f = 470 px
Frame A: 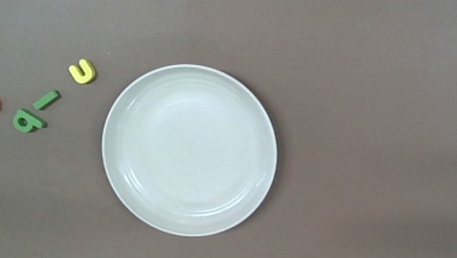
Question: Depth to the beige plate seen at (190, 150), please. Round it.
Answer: Close to 55 cm.

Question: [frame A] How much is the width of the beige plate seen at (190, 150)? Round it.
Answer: Something like 20 cm.

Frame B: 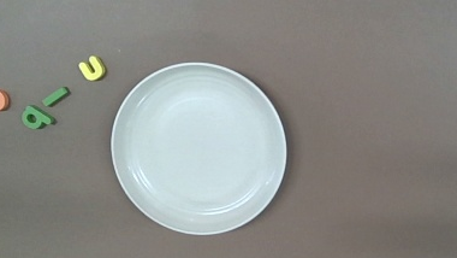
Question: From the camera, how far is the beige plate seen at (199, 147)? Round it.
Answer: About 54 cm from the camera.

